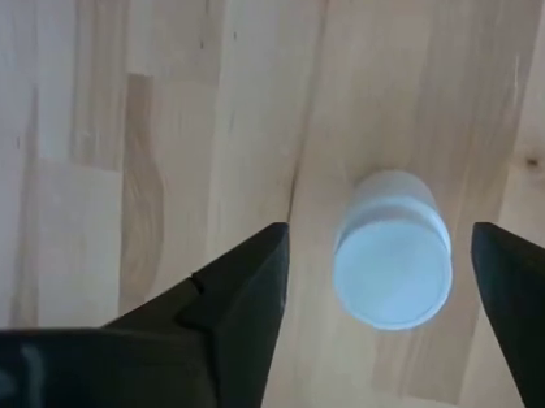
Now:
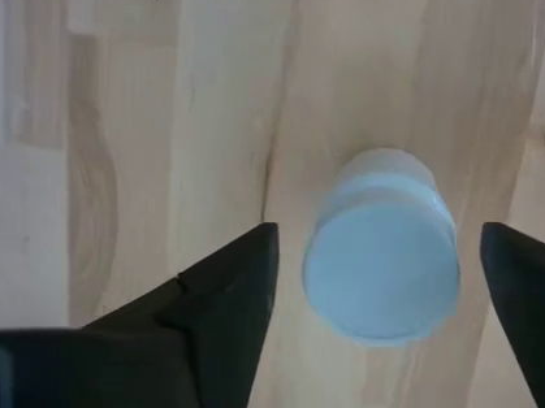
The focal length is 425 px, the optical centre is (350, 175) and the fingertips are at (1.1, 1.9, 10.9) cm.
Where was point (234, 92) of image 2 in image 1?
[266, 122]
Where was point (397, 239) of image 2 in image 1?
[404, 247]
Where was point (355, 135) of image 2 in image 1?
[367, 158]
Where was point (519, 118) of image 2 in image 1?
[505, 146]
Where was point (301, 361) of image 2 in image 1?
[321, 345]
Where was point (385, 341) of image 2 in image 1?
[395, 325]
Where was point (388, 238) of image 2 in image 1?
[397, 246]
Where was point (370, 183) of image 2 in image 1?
[382, 202]
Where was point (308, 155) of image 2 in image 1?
[328, 175]
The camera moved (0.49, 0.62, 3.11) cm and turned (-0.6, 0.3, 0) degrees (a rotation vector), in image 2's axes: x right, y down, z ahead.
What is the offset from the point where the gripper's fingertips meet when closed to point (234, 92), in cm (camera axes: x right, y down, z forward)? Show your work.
Match in image 1: (266, 122)
Lens distortion: small
Corrected for the turn = (266, 122) rotated by (0.6, -0.3, 0) degrees = (264, 117)
Shift in x = 264 − 234 = 30 px
Pixels from centre = 264 − 350 = -86 px
Depth = (focal length × move right − pixels from centre × move ahead) / shift = (425 × 0.49 − (-86) × 3.11) / 30 = (208.25 − (-267.46)) / 30 = 475.71 / 30 = 15.9 cm
Right of the camera = (x − centre x) × depth / focal length = (234 − 350) × 15.9 / 425 = -4.3 cm
Down from the camera = (y − centre y) × depth / focal length = (92 − 175) × 15.9 / 425 = -3.1 cm
Offset = (right, down, depth) − fingertips = (-4.3, -3.1, 15.9) − (1.1, 1.9, 10.9) = (-5.4, -5.0, 5.0) cm
Is that point where the fingertips would close? no
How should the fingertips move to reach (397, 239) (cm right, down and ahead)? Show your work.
Match in image 1: (404, 247)
Lens distortion: small
Corrected for the turn = (404, 247) rotated by (0.6, -0.3, 0) degrees = (402, 242)
Shift in x = 402 − 397 = 5 px, too small to triangulate
Estimated depth ≈ 11.1 cm
Right of the camera = (x − centre x) × depth / focal length = (397 − 350) × 11.1 / 425 = 1.2 cm
Down from the camera = (y − centre y) × depth / focal length = (239 − 175) × 11.1 / 425 = 1.7 cm
Offset = (right, down, depth) − fingertips = (1.2, 1.7, 11.1) − (1.1, 1.9, 10.9) = (0.1, -0.2, 0.2) cm
Is that point where the fingertips would close? yes
